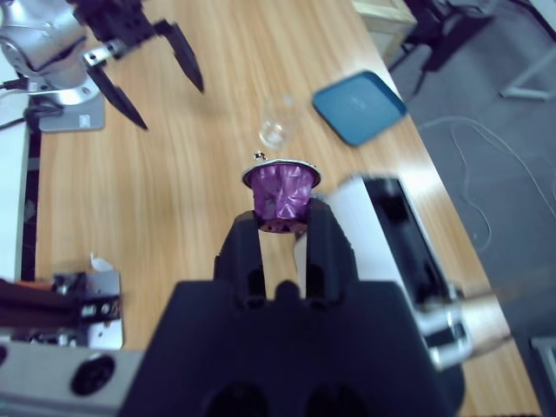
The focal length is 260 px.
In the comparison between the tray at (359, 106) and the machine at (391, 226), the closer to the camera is the machine.
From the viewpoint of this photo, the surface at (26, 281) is 355 mm away.
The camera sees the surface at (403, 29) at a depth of 1227 mm.
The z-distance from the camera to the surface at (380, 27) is 1182 mm.
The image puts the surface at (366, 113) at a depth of 643 mm.
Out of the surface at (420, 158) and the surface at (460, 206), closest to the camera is the surface at (420, 158).
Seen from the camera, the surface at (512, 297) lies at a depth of 1530 mm.
